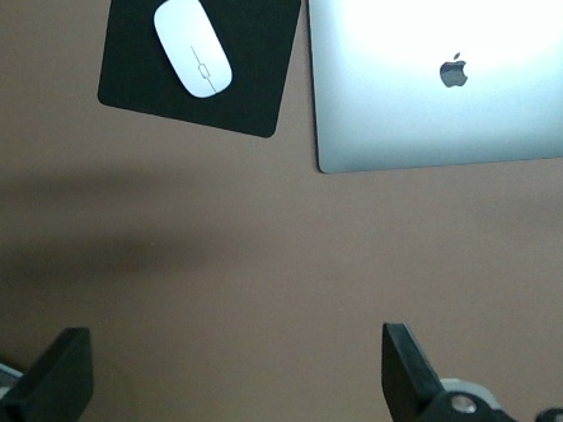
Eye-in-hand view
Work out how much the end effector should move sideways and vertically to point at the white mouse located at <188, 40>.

left: 3.1 in, up: 5.8 in

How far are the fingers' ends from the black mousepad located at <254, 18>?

16.9 in

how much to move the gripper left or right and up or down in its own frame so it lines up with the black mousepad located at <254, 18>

left: 0.3 in, up: 6.8 in

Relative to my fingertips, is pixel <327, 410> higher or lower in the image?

lower

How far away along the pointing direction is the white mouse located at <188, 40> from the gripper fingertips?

14.7 in

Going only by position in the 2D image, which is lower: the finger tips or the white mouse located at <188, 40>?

the finger tips

